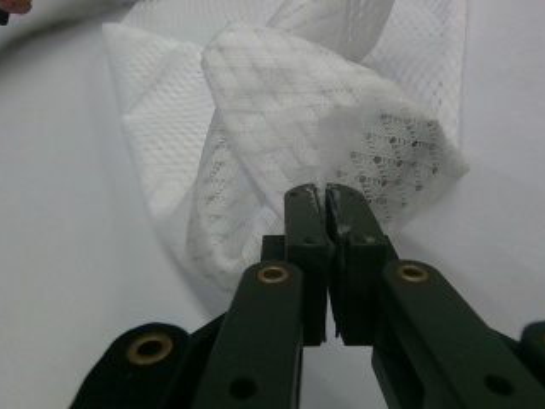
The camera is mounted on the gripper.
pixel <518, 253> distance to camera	146 mm.
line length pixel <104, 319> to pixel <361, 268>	156 mm.
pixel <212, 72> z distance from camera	142 mm.
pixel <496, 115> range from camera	183 mm.
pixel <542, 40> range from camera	202 mm.
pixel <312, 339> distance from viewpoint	80 mm.
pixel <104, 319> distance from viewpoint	188 mm.
